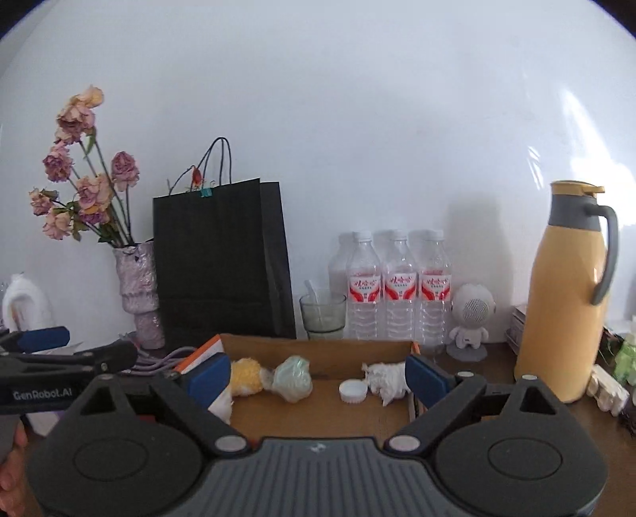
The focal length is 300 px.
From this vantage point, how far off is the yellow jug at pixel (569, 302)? Approximately 0.290 m
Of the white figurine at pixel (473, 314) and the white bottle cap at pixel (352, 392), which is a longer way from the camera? The white figurine
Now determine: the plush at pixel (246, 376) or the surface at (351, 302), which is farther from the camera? The surface at (351, 302)
